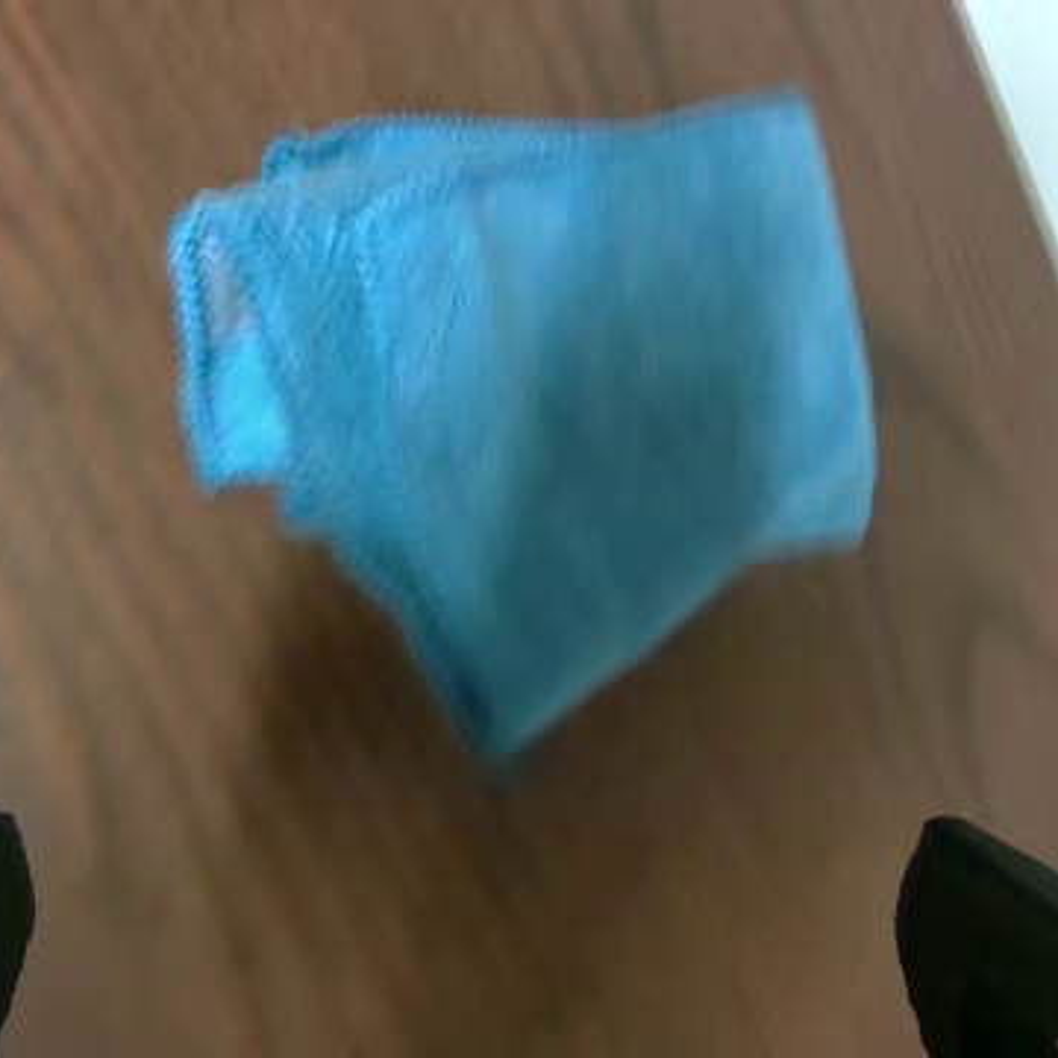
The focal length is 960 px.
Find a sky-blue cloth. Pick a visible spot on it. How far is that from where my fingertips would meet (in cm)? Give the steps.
Where the fingertips would meet: at (448, 868), depth ≈ 9.5 cm
Sky-blue cloth: at (542, 398), depth ≈ 19.1 cm
Ahead = object depth - fingertip depth = 19.1 - 9.5 = 9.6 cm
Right of the fingertips ≈ 1.8 cm
Down from the fingertips ≈ -6.0 cm
Distance = √(ahead² + right² + down²) = √(9.6² + 1.8² + (-6.0)²) = 11.5 cm
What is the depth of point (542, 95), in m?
0.25
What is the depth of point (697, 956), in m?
0.26
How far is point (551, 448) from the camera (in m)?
0.19
